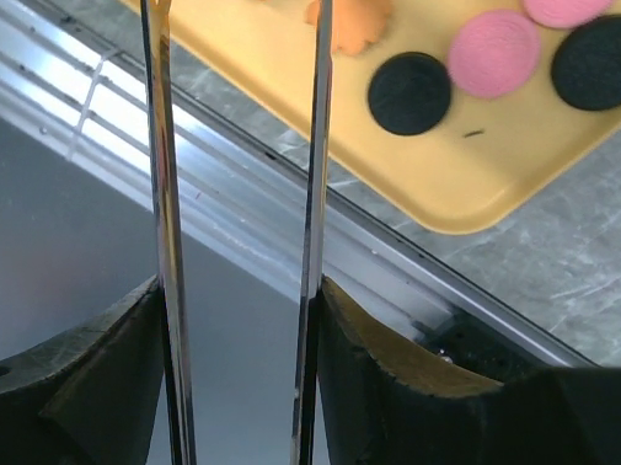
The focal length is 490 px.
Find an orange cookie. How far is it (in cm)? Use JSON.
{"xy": [362, 4], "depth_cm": 24.6}
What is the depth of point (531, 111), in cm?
26.5
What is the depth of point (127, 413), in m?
0.100
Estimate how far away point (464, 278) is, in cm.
34.0
